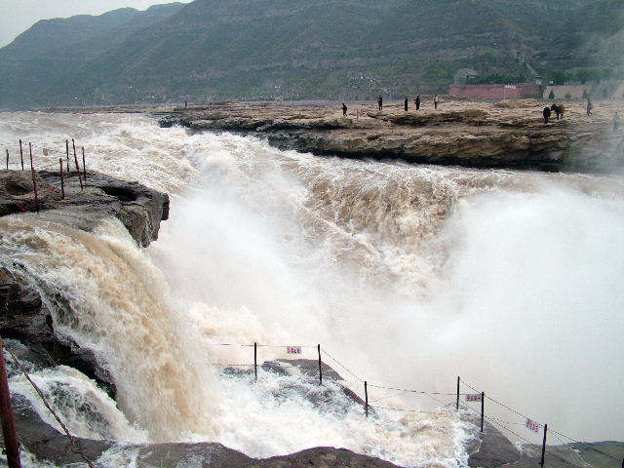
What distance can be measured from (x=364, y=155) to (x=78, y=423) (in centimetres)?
2194

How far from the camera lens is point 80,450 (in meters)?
6.62

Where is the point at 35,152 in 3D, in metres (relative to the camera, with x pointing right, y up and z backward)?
(-12.66, 3.73, -25.39)

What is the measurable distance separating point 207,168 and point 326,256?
9.41 meters

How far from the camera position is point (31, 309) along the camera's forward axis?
8.14m

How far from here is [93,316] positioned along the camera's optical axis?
9.12 meters

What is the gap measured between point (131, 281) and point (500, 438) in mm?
7443

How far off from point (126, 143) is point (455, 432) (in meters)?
23.6

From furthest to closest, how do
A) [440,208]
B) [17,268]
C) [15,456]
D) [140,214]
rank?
[440,208] > [140,214] > [17,268] > [15,456]

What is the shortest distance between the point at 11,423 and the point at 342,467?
4.12 meters

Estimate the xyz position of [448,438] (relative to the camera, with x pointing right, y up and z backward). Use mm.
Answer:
(2498, -3725, -10109)

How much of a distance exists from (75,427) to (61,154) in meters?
20.5

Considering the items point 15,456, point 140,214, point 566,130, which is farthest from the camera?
point 566,130

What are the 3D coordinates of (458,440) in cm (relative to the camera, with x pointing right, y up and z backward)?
(267, -375, -1008)

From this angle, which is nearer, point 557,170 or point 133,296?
point 133,296

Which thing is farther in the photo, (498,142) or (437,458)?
(498,142)

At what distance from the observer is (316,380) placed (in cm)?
1211

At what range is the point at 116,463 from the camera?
6754 mm

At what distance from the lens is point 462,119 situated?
97.4 feet

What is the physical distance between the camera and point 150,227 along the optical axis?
603 inches

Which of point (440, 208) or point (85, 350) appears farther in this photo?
point (440, 208)

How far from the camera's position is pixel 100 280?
31.3 ft

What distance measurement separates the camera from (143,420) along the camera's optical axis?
885cm
